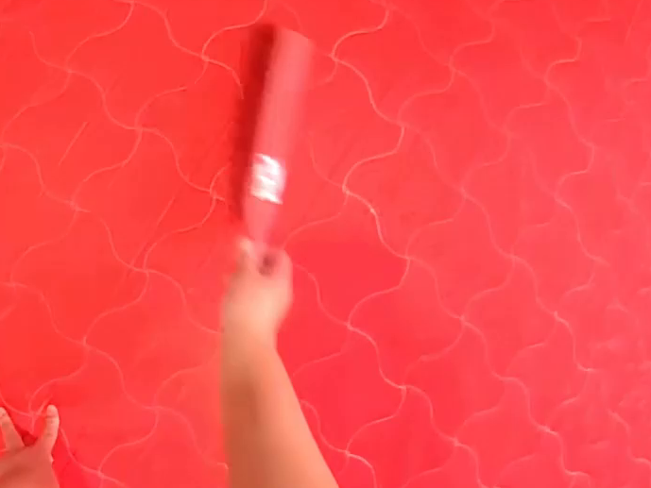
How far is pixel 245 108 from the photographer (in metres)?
0.643

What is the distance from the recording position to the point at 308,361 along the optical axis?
2.216 feet

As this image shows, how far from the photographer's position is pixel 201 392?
2.109 feet

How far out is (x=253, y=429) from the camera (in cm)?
42.6

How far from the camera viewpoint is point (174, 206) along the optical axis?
62.9cm

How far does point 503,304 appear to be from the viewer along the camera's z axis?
0.750 metres

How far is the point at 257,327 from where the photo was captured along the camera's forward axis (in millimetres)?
509

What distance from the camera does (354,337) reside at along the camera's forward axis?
690mm

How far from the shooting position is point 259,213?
59.7 centimetres
